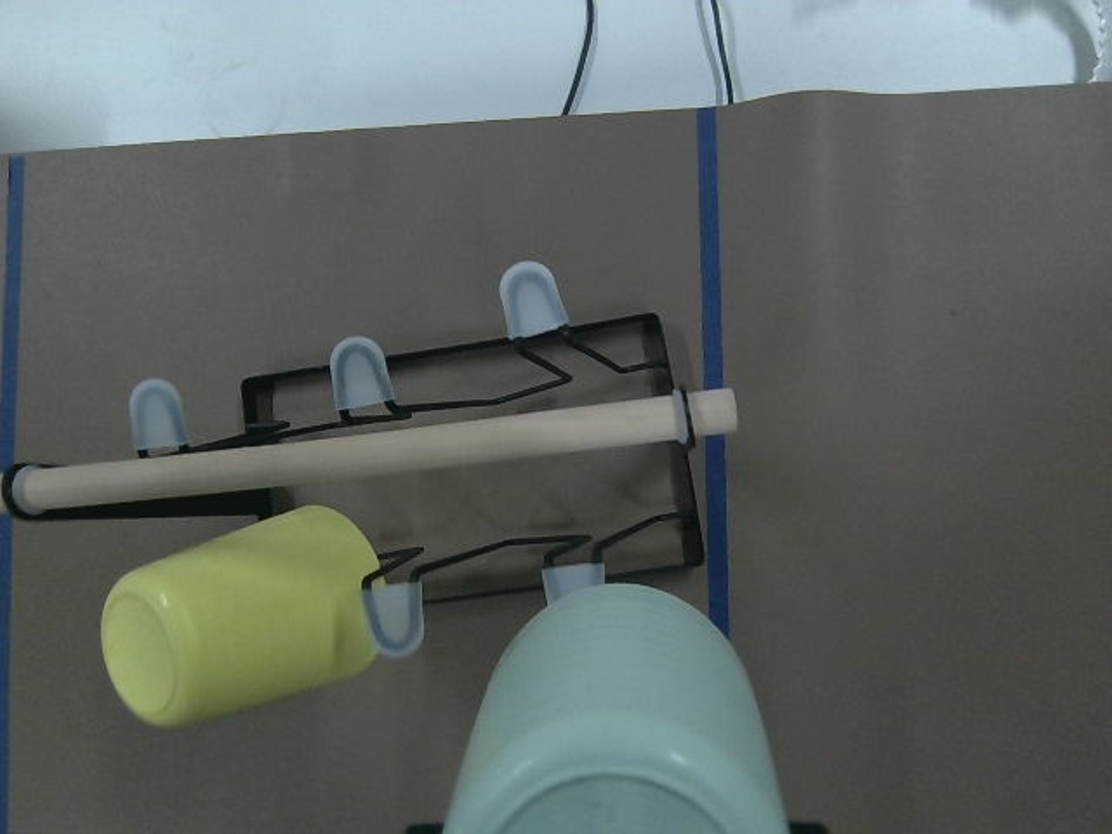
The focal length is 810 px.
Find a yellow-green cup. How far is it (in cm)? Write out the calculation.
Position in the image: (249, 617)
Opposite edges: (217, 539), (270, 699)
Size in pixels = √((270 - 217)² + (699 - 539)²) = 169 px
Physical size ≈ 6.4 cm
Depth = focal length × physical size / size in pixels = 810 × 6.4 / 169 = 30.7 cm
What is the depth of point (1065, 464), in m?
0.399
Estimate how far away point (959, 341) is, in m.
0.408
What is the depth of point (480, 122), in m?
0.448
